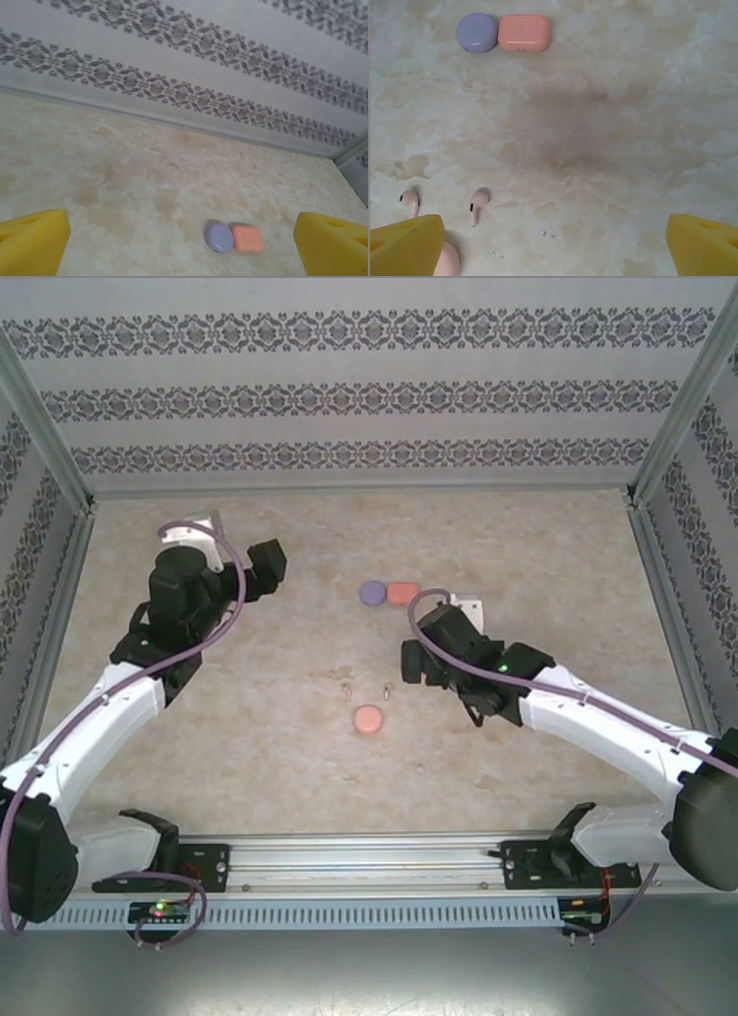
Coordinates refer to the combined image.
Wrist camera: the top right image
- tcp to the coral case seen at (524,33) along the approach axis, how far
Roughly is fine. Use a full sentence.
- The approach-axis offset between the TCP and the coral case seen at (524,33) is 211 millimeters.
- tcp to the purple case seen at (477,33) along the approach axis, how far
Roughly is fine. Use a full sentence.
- The approach-axis offset between the TCP and the purple case seen at (477,33) is 217 millimeters.
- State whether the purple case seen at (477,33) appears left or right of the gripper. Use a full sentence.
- Relative to the gripper, the purple case seen at (477,33) is on the left.
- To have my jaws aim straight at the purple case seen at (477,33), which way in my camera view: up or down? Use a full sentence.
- Going by the hand-eye camera, the hand must shift toward the purple case seen at (477,33) up.
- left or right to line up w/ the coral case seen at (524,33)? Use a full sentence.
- Aligning the TCP with the coral case seen at (524,33) requires a shift to the left.
